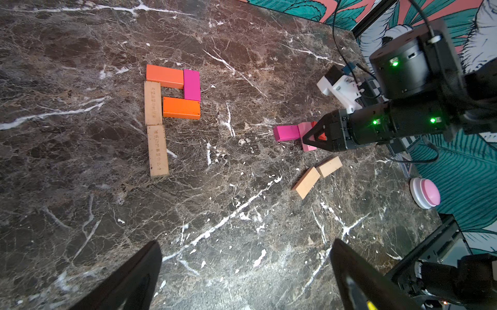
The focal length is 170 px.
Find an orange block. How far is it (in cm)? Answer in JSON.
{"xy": [168, 76], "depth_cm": 30.6}
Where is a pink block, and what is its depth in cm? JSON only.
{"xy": [190, 75], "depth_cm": 32.5}
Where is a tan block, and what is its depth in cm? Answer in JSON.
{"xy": [156, 130], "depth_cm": 27.1}
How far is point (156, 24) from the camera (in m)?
0.346
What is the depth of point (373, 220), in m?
0.426
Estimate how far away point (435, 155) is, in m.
0.591
